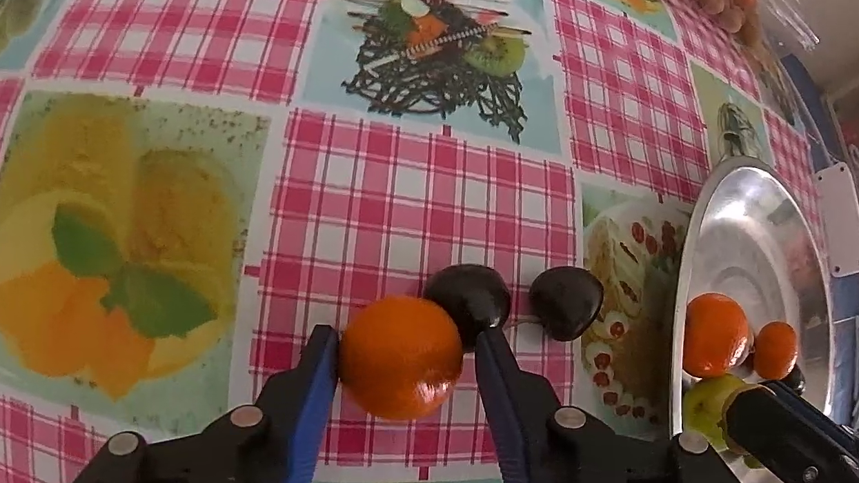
To fit around the tangerine at 401,354, the fingers should spread 1.4 inches.
When the tangerine at 401,354 and the steel bowl are compared by distance to the camera, the closer is the tangerine.
